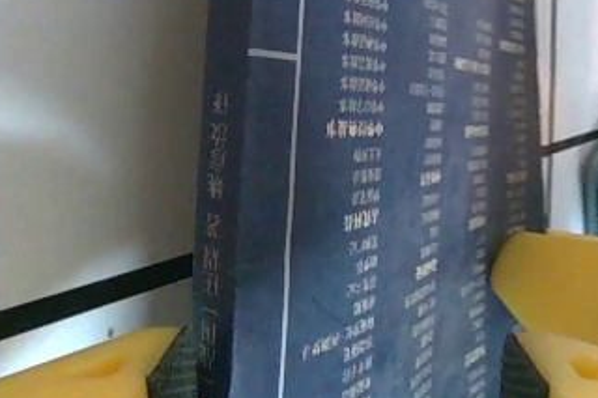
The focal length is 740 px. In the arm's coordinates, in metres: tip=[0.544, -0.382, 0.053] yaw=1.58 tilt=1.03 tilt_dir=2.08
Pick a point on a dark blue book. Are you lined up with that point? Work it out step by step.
Dark blue book: pixel (380, 113)
Spot straight below the gripper: (277, 347)
Offset right in the picture ≈ 0.029 m
Offset up in the picture ≈ 0.031 m
Picture right, in the arm's axes = (cos(yaw), sin(yaw)) = (cos(1.58), sin(1.58)) = (-0.009, 1.000)
Picture up, in the arm's axes = (-sin(yaw), cos(yaw)) = (-1.000, -0.009)
Move = offset right × picture right + offset up × picture up = 0.029 × (-0.009, 1.000) + 0.031 × (-1.000, -0.009) = (-0.031, 0.029) m
Target = tip + move = (0.544, -0.382) + (-0.031, 0.029) = (0.513, -0.353) m
Distance to move = √((-0.031)² + 0.029²) = 0.042 m
Lined up (within 0.02 m)? 0.042 ≥ 0.02, so no
